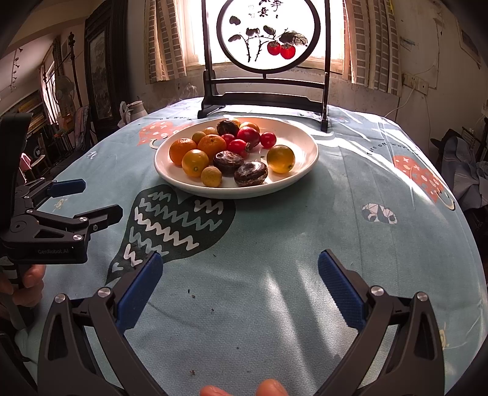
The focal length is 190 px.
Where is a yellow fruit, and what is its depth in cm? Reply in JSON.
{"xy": [280, 158], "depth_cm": 23.7}
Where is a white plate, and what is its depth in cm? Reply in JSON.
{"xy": [292, 136], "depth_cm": 33.0}
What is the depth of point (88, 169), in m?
0.323
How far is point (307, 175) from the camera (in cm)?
25.7
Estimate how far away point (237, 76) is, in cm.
100.2
